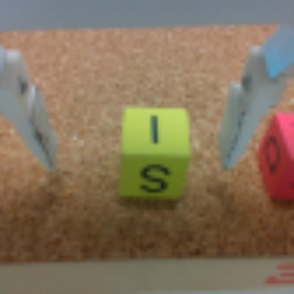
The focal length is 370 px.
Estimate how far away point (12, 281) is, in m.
0.185
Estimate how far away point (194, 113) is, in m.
0.249
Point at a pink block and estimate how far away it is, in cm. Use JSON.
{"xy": [274, 152], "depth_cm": 20.0}
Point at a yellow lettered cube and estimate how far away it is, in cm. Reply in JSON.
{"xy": [155, 148], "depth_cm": 17.3}
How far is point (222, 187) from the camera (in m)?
0.208
